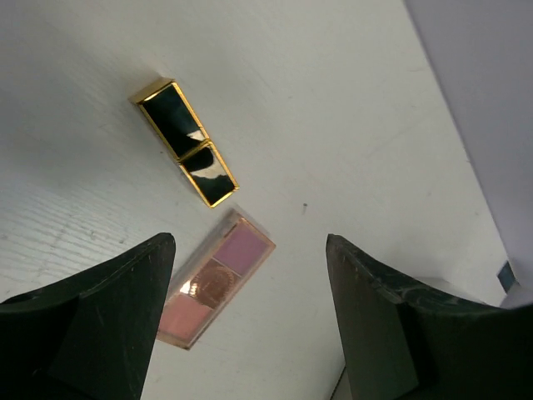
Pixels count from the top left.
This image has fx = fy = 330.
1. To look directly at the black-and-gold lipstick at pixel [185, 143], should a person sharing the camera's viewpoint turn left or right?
left
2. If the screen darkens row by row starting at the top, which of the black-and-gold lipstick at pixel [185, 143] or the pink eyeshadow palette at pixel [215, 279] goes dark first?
the black-and-gold lipstick
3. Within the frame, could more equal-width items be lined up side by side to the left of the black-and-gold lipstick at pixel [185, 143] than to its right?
no
